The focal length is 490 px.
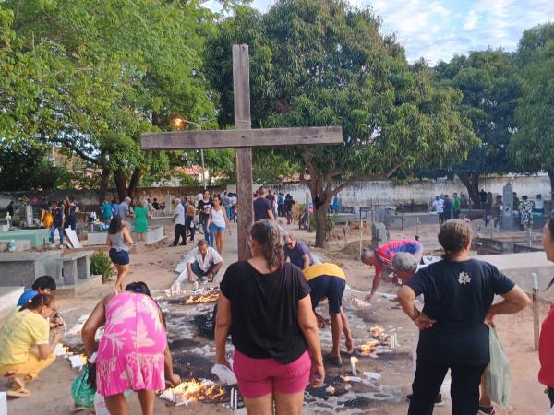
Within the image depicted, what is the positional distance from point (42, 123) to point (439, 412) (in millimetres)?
10904

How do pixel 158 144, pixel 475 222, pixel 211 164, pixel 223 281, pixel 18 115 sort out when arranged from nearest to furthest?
pixel 223 281
pixel 158 144
pixel 18 115
pixel 475 222
pixel 211 164

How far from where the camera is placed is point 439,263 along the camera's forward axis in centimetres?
313

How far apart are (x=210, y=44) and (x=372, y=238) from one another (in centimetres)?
792

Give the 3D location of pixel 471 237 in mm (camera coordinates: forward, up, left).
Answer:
(3127, -193, -1251)

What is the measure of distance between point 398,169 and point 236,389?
36.7 ft

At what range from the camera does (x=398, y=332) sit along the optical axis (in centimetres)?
637

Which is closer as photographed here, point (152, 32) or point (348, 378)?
point (348, 378)

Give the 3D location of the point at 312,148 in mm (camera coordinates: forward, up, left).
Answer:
(13203, 1618, -966)

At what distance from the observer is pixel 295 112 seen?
40.9 ft

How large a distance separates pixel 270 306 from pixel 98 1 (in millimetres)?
10956

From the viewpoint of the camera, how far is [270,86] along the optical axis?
12.9m

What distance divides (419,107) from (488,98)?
13.9 metres

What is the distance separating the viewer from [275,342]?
2.90 meters

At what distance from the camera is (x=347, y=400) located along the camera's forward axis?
14.3 ft

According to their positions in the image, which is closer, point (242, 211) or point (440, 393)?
point (440, 393)

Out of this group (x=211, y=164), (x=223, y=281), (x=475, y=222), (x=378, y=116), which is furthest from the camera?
(x=211, y=164)

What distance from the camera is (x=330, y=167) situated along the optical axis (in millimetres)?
13516

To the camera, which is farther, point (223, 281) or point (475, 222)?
point (475, 222)

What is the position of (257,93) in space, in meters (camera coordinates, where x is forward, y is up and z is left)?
(13.04, 3.06, 0.53)

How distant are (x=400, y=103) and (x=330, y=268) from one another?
939 centimetres

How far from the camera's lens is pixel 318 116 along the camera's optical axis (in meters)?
12.3

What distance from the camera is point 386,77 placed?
1330 cm
